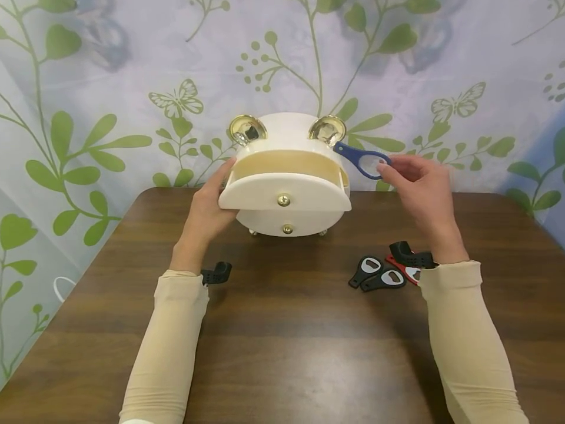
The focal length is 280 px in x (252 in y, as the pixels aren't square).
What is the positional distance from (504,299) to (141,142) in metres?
0.877

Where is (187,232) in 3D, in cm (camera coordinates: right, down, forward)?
(-14.5, 3.4, 43.3)

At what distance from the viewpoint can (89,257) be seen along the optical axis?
1.997ft

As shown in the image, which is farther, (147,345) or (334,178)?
(334,178)

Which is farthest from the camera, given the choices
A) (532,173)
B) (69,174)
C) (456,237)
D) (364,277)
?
(532,173)

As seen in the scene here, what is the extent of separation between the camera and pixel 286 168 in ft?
1.524

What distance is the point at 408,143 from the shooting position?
2.052ft

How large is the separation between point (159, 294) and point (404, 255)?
0.349m

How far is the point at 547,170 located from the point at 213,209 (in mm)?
798

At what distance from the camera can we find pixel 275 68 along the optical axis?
0.559m

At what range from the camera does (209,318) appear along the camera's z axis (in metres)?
0.479

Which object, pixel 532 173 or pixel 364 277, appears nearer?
pixel 364 277

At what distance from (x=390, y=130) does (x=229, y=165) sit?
0.378 meters

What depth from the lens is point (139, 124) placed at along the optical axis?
0.666 m

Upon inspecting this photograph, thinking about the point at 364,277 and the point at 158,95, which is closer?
the point at 364,277

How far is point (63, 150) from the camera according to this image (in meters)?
0.571

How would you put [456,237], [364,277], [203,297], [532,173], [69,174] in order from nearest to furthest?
1. [456,237]
2. [203,297]
3. [364,277]
4. [69,174]
5. [532,173]

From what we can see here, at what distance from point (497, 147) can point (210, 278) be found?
715 millimetres

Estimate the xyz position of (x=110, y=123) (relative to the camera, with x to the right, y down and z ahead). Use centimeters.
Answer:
(-37.6, -21.4, 62.6)

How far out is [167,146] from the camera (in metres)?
0.721

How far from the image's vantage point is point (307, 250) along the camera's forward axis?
1.991 feet

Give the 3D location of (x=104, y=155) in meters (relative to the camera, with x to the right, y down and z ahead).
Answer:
(-0.400, -0.141, 0.647)

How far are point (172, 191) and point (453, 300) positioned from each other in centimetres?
72.0
